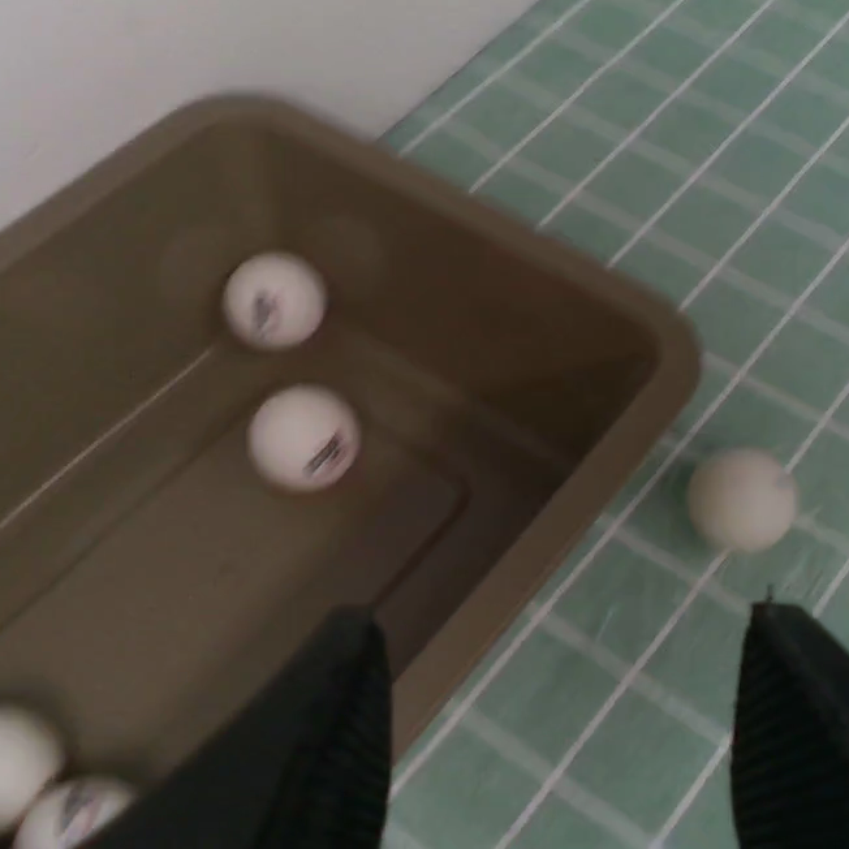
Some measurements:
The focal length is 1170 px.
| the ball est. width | 4.1 centimetres. |
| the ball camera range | 43.1 centimetres. |
